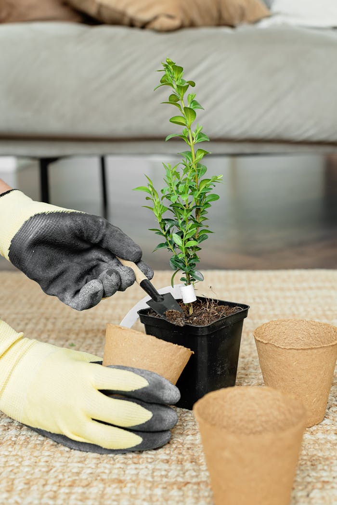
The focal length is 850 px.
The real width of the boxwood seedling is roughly 3.0 inches.
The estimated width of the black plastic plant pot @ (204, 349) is 3.7 inches.
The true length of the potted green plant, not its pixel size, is 11.5 inches.
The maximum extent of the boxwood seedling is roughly 8.5 inches.
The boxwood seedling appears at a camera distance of 29.2 inches.
